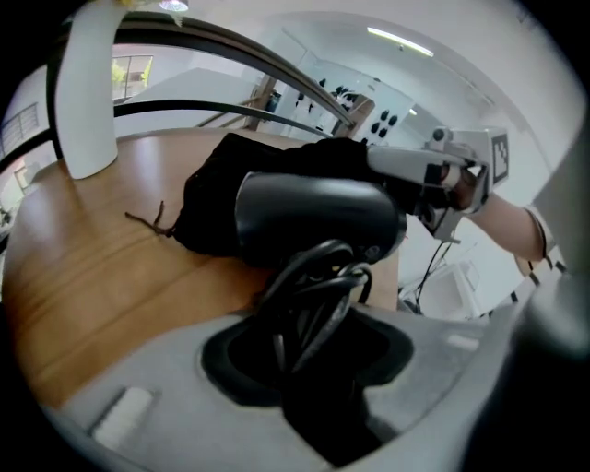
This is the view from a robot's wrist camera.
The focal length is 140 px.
direct distance the dryer @ column 314, row 217–the spot at column 380, row 313 - 8 centimetres
camera-to-spot at column 274, row 218 distance - 10 centimetres
the spot at column 208, row 326 range from camera - 6 centimetres
